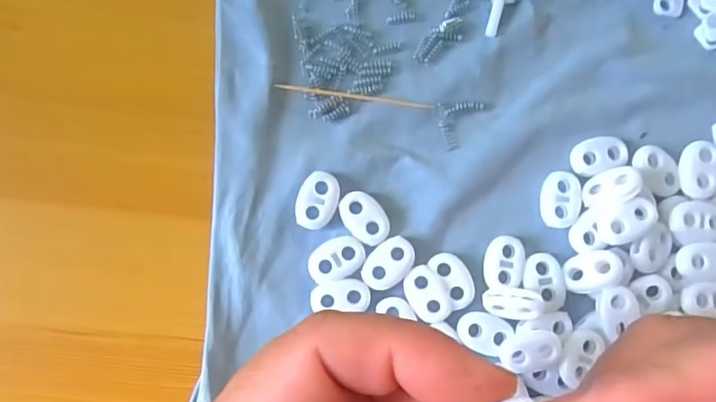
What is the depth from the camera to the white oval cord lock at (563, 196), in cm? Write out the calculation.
Opposite edges: (560, 170), (560, 228)
Physical size across the view ≈ 2.3 cm
Size in the image = 228 - 170 = 58 px
Focal length ≈ 540 px
Depth = focal length · physical size / size in the image = 540 · 2.3 / 58 = 21.4 cm
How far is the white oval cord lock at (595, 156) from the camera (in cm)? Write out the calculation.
Opposite edges: (570, 164), (626, 145)
Physical size across the view ≈ 2.3 cm
Size in the image = √((626 - 570)² + (164 - 145)²) = 59 px
Depth = focal length · physical size / size in the image = 540 · 2.3 / 59 = 21.1 cm
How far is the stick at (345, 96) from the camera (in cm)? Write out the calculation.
Opposite edges: (273, 86), (435, 107)
Physical size across the view ≈ 6.4 cm
Size in the image = √((435 - 273)² + (107 - 86)²) = 163 px
Depth = focal length · physical size / size in the image = 540 · 6.4 / 163 = 21.2 cm
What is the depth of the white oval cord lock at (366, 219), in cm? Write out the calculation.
Opposite edges: (345, 195), (384, 240)
Physical size across the view ≈ 2.3 cm
Size in the image = √((384 - 345)² + (240 - 195)²) = 60 px
Depth = focal length · physical size / size in the image = 540 · 2.3 / 60 = 20.7 cm
